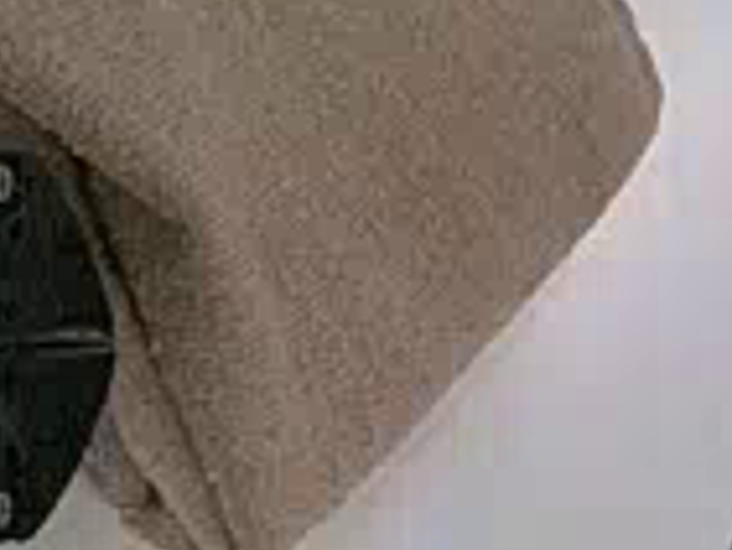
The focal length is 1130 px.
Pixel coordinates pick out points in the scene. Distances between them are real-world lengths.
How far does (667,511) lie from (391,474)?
11.1 centimetres

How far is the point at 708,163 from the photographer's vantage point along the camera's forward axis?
0.38 metres

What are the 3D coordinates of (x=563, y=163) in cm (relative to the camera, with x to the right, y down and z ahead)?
(5.4, -3.0, 30.4)

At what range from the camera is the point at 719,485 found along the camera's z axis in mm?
379

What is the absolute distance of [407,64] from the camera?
0.912ft

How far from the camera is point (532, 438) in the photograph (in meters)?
0.34

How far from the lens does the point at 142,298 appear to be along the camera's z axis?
247 millimetres

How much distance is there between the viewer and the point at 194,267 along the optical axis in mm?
243

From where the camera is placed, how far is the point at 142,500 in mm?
260

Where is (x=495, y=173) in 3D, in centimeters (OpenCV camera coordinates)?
(3.4, -2.6, 29.3)

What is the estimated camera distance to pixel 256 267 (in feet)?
0.82

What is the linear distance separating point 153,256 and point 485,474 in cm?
12.9

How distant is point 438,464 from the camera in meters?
0.32

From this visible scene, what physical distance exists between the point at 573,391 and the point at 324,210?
12.0 centimetres

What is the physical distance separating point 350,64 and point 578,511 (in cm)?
16.0

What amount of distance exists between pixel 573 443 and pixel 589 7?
0.13m

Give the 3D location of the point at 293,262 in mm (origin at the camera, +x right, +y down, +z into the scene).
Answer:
(-16, -3, 259)

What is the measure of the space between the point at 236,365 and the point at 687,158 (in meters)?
0.20
